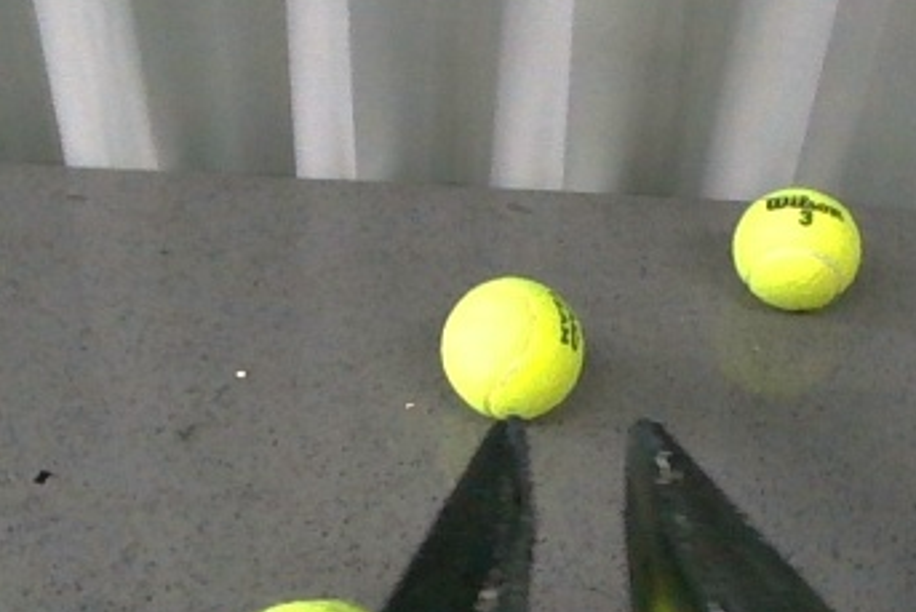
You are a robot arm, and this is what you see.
Am I, at my fingertips, closer than 30 inches to the yellow ball at (511, 348)? yes
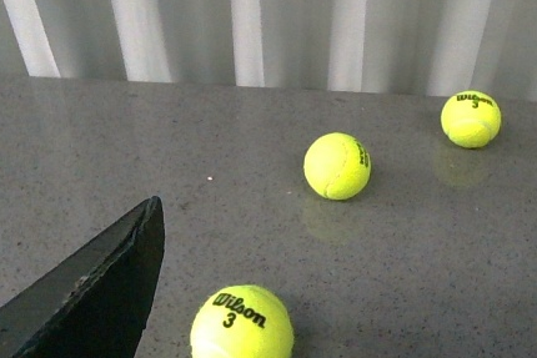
Am I, at my fingertips, closer than 20 inches to the yellow ball at (241, 332)? yes
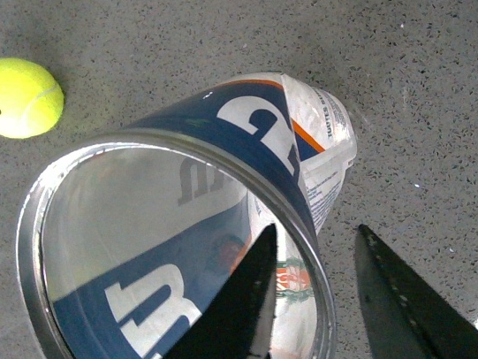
Am I, at my fingertips, closer than 19 inches to the yellow ball? yes
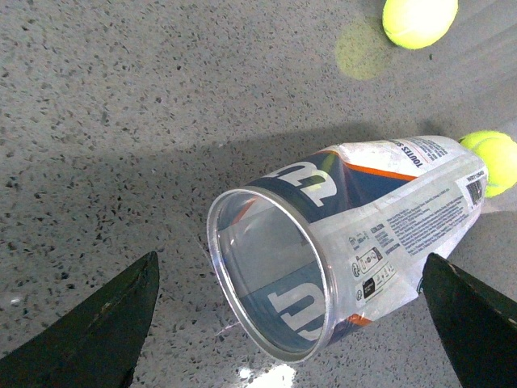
Am I, at my fingertips, closer than 30 inches to the yellow ball at (415, 23)? yes
